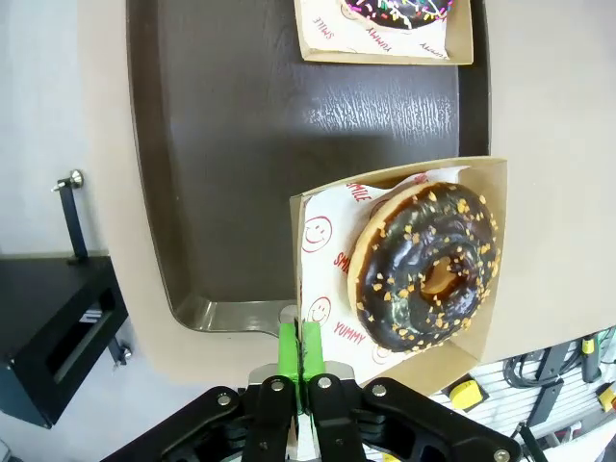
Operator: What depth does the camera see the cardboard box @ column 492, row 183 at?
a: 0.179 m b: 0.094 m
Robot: a
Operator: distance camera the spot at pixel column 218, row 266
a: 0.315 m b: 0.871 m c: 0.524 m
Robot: a
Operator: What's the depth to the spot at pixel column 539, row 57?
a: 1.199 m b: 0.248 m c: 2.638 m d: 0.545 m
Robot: b
